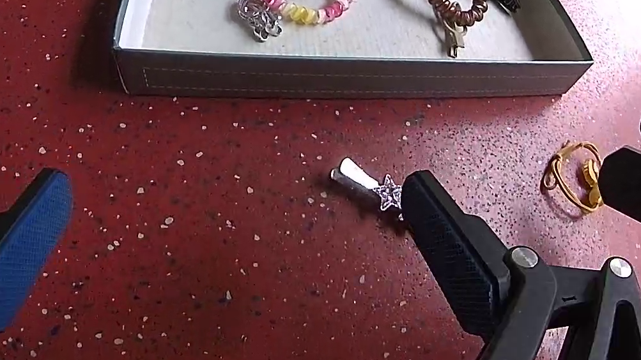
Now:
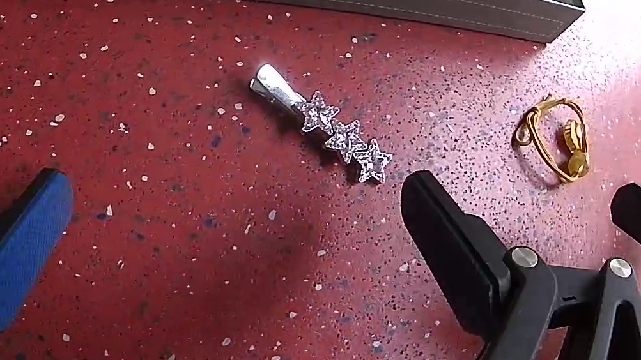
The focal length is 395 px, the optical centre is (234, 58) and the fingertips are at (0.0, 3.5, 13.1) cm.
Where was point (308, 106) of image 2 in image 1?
[382, 188]
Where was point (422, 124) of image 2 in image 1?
[468, 186]
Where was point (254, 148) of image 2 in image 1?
[341, 228]
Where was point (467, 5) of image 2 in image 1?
[496, 79]
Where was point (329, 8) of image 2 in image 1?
[384, 98]
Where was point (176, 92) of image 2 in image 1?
[271, 189]
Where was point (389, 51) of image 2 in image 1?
[436, 129]
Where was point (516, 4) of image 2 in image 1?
[536, 70]
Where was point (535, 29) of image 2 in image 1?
[552, 86]
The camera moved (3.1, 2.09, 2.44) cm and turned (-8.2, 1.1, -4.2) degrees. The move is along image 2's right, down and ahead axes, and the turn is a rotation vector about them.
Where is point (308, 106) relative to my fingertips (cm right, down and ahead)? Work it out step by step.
Match in image 1: (382, 188)
Lens distortion: too large to triangulate
Depth by eye ≈ 14.0 cm
Right of the camera = (x - centre x) * depth / focal length = (308 - 234) * 14.0 / 395 = 2.6 cm
Down from the camera = (y - centre y) * depth / focal length = (106 - 58) * 14.0 / 395 = 1.7 cm
Offset = (right, down, depth) - fingertips = (2.6, 1.7, 14.0) - (0.0, 3.5, 13.1) = (2.6, -1.8, 0.9) cm
Between the fingers? maybe
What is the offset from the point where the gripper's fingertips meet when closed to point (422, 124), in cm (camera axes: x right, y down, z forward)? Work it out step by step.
Match in image 1: (468, 186)
Lens distortion: too large to triangulate
Depth by eye ≈ 15.0 cm
Right of the camera ≈ 7.8 cm
Down from the camera ≈ 2.7 cm
Offset = (right, down, depth) - fingertips = (7.8, 2.7, 15.0) - (0.0, 3.5, 13.1) = (7.8, -0.8, 1.9) cm
Between the fingers? no
